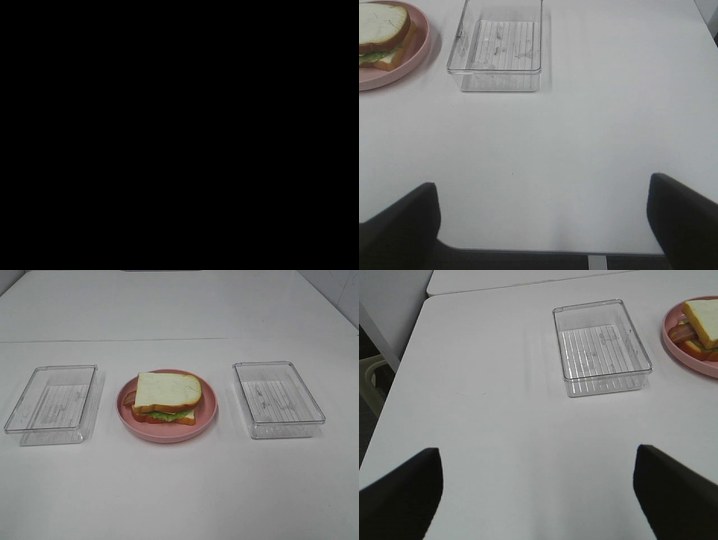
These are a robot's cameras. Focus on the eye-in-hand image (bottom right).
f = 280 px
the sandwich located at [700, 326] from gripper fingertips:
17.7 in.
